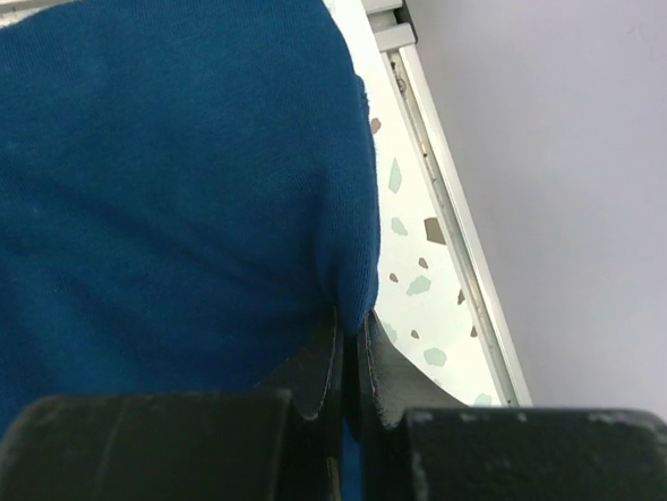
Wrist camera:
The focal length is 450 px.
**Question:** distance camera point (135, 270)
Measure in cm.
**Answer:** 13.7 cm

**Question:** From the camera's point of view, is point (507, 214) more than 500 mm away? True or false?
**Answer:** false

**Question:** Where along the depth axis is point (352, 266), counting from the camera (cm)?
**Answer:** 13.2 cm

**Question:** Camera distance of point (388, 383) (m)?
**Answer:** 0.082 m

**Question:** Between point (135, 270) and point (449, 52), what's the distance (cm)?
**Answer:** 17.8 cm

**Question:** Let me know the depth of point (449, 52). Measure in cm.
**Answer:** 22.1 cm

